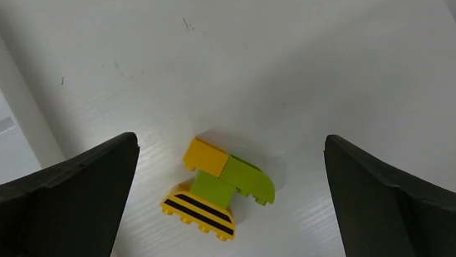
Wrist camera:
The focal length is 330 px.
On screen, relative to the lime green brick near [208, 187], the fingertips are higher.
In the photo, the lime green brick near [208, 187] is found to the left of the gripper.
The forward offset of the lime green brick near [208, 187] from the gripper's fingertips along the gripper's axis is 0.03 meters.
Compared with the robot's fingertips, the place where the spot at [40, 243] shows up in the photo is lower.
